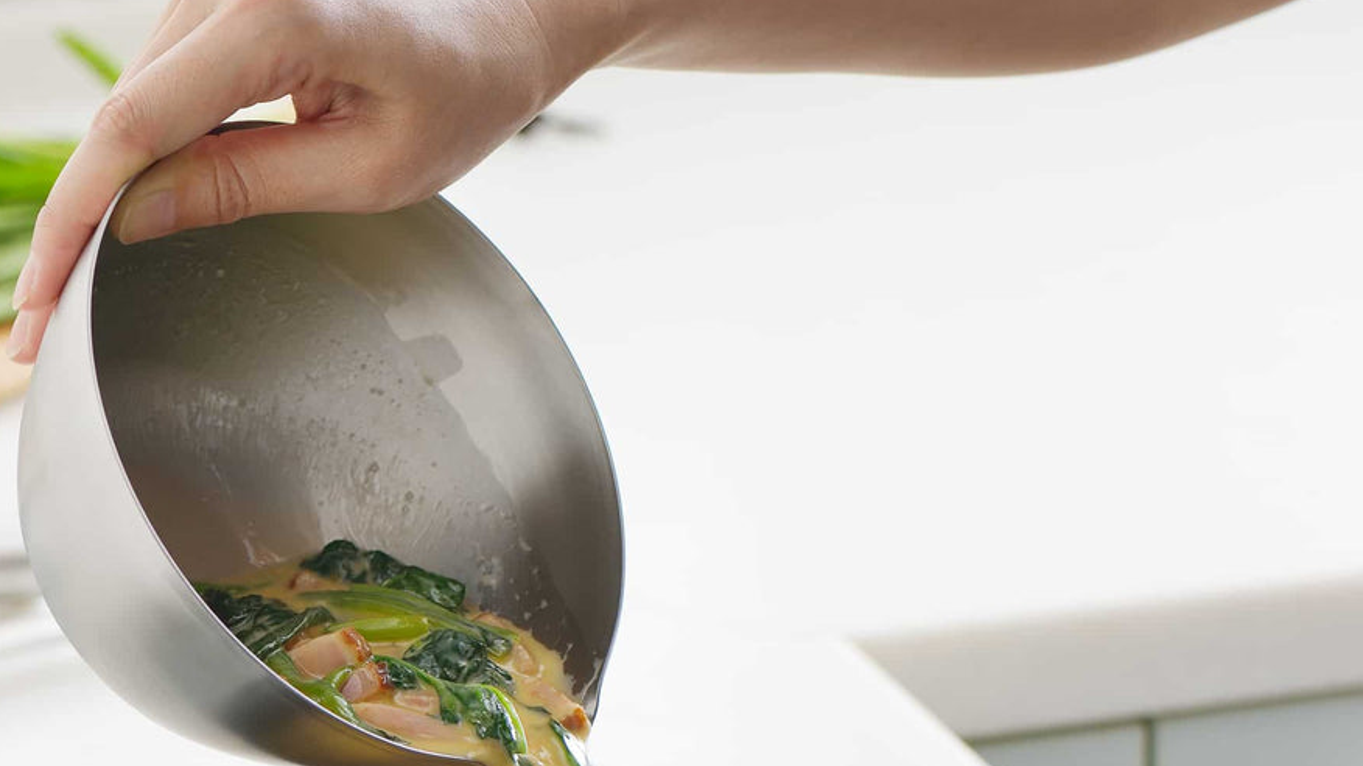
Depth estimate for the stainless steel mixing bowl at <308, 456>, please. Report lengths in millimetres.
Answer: The distance from the camera to the stainless steel mixing bowl at <308, 456> is 823 millimetres.
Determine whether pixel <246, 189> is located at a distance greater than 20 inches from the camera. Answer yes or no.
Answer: Yes
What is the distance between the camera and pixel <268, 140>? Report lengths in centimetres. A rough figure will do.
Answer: From the viewpoint of this photo, pixel <268, 140> is 75 centimetres away.
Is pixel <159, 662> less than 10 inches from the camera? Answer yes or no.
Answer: No
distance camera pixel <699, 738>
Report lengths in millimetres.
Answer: The distance from the camera to pixel <699, 738> is 1068 millimetres.
